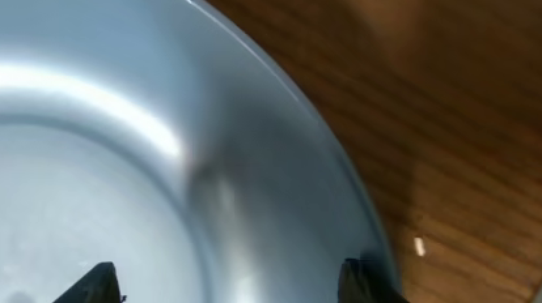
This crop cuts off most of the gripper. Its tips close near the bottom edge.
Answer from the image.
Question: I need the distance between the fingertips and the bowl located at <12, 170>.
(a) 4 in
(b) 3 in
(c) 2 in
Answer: (b)

